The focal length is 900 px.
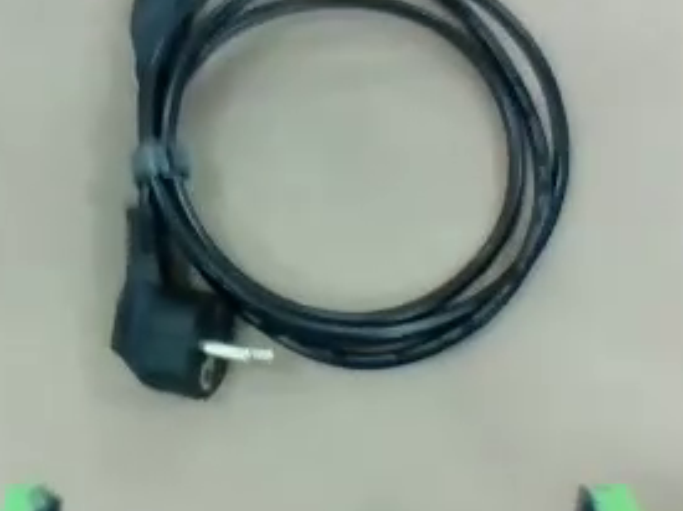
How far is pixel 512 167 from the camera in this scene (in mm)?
340

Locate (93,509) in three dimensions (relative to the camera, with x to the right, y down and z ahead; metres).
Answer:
(-0.089, 0.091, 0.304)

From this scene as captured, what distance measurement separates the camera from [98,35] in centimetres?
33.2

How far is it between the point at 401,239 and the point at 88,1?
6.05 inches

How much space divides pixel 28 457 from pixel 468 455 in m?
0.161

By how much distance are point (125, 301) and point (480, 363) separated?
0.131 metres

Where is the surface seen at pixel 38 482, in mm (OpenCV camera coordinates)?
(-109, 82, 304)

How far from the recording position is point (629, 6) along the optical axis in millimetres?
359

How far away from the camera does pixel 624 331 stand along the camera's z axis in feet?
1.104

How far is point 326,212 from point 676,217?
5.59 inches

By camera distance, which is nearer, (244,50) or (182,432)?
(182,432)

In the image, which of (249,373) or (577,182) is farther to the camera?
(577,182)

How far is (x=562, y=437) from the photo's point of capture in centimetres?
32.7

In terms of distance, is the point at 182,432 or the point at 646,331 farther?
the point at 646,331

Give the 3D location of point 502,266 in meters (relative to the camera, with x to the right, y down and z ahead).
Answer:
(0.061, 0.004, 0.336)

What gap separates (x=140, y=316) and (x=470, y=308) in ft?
0.390

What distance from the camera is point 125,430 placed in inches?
12.23

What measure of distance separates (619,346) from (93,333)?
0.199 metres

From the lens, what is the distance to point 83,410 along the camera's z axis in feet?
1.017

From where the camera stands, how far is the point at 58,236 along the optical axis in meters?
0.319

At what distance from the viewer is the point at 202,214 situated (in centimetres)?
32.6
